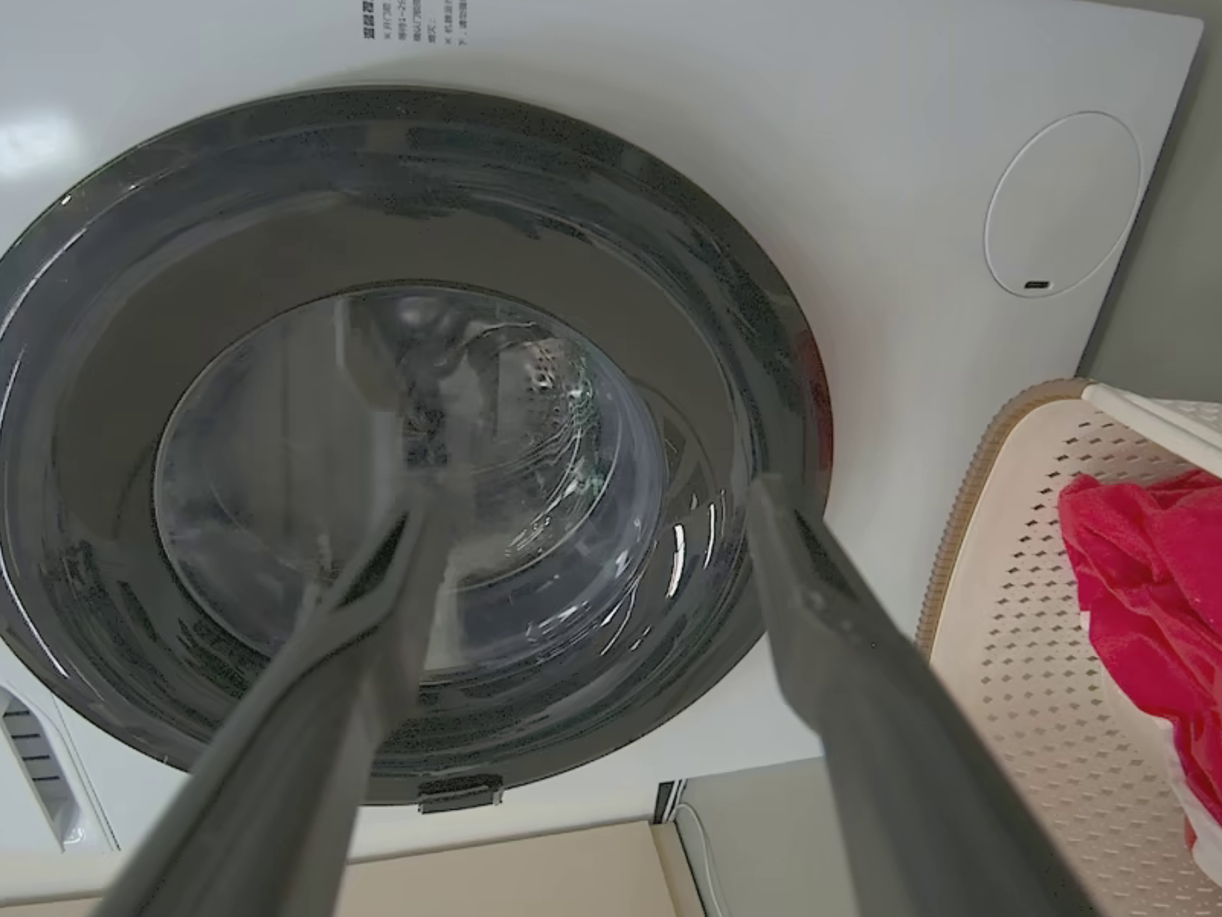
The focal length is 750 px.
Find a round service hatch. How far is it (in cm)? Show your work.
Location: (1062, 205)
Edge pixels: (1026, 298), (1101, 113)
Apparent size = √((1101 - 1026)² + (298 - 113)²) = 200 px
Real size ≈ 10.9 cm
Depth = focal length · real size / apparent size = 750 · 10.9 / 200 = 40.9 cm
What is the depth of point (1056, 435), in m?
0.412
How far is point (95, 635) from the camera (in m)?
0.421
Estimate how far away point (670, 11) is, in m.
0.350
